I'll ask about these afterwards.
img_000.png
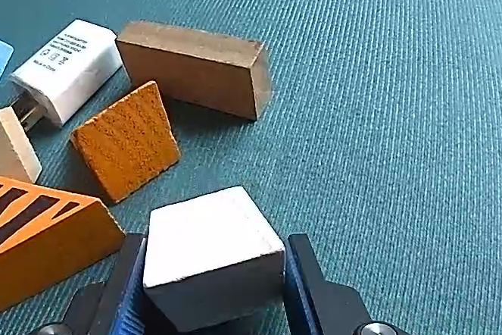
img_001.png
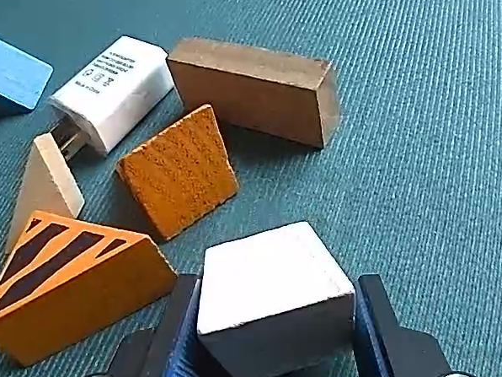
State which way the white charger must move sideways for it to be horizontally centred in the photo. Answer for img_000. Right.
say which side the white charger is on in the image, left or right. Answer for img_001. Left.
